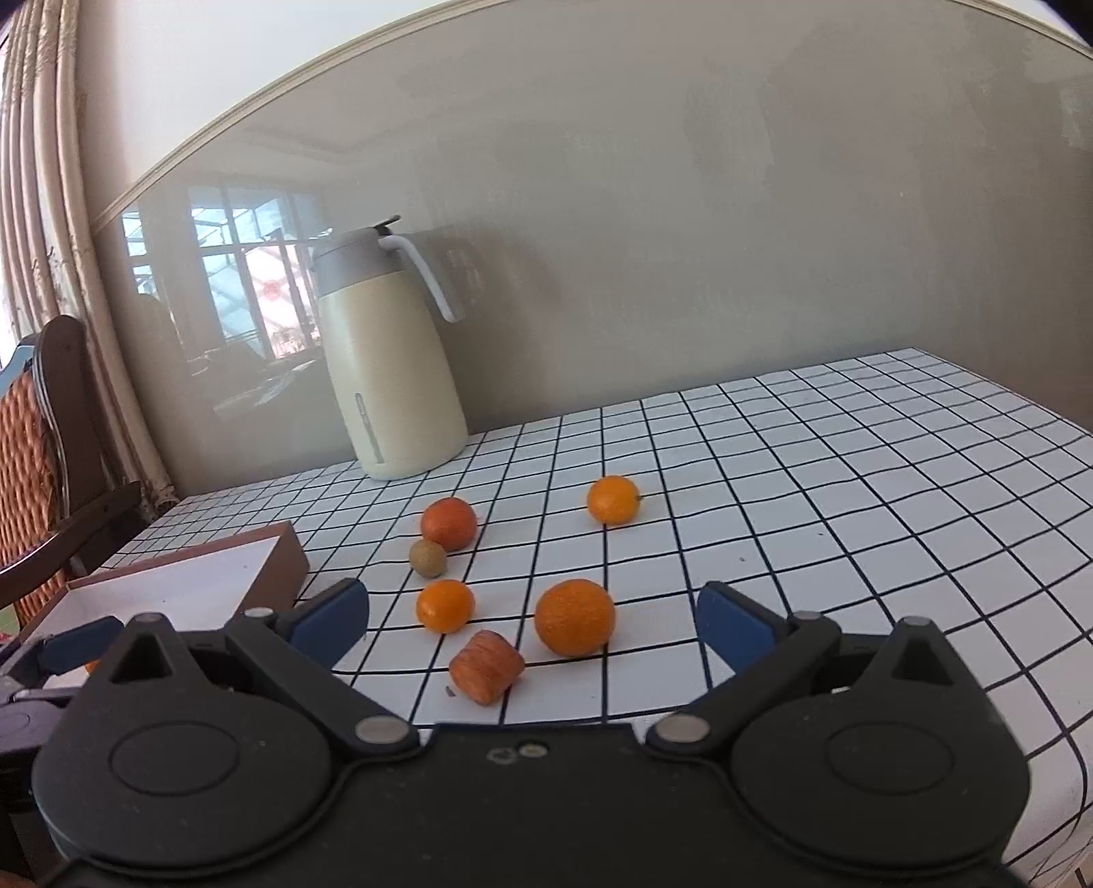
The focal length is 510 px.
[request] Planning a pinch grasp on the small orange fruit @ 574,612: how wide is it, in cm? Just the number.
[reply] 3.9
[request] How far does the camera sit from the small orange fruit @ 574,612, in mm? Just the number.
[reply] 230
